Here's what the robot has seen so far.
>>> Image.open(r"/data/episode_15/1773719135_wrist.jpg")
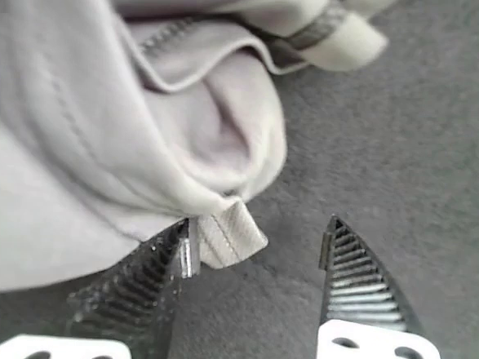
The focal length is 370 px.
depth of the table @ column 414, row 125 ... 121 millimetres
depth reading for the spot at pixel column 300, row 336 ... 140 millimetres
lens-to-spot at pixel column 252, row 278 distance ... 131 millimetres
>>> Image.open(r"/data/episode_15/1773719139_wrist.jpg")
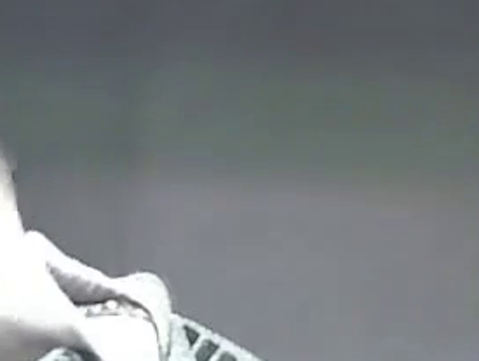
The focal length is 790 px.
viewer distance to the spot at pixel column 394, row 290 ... 337 millimetres
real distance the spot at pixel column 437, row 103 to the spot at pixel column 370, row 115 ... 31 millimetres
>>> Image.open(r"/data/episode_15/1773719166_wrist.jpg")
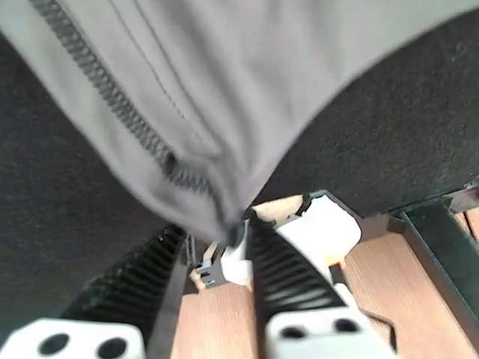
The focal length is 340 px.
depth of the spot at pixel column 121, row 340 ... 73 millimetres
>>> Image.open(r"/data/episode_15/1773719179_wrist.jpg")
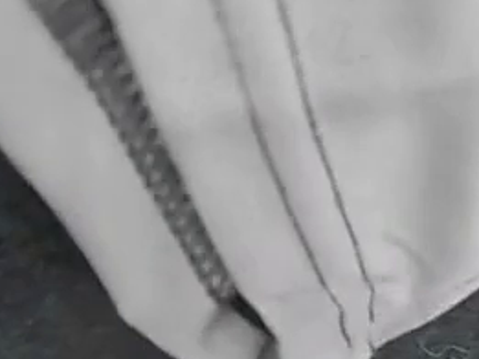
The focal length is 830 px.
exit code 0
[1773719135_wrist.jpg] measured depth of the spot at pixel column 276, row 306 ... 134 millimetres
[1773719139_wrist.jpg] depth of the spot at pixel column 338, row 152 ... 365 millimetres
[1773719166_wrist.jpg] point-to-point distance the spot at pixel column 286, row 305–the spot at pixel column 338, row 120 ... 118 millimetres
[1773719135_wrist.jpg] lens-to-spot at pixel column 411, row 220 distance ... 128 millimetres
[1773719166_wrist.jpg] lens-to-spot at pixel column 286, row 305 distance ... 85 millimetres
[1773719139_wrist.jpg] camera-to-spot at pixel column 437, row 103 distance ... 370 millimetres
